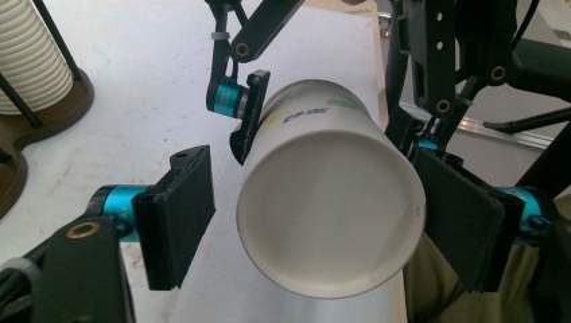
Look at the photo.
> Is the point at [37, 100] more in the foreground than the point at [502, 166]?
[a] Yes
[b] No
[a]
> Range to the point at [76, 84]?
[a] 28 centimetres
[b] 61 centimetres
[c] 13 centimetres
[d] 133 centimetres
[a]
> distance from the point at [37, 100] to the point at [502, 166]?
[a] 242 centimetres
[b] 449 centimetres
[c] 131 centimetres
[c]
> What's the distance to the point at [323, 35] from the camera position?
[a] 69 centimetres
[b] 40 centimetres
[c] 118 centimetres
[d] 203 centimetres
[b]
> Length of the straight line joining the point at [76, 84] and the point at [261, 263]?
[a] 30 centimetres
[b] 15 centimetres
[a]
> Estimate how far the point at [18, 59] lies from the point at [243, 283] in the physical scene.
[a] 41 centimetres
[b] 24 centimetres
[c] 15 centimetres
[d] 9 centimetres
[b]
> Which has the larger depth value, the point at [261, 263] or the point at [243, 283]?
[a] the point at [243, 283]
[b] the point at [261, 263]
[a]
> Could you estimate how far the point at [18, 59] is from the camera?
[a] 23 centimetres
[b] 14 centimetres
[a]
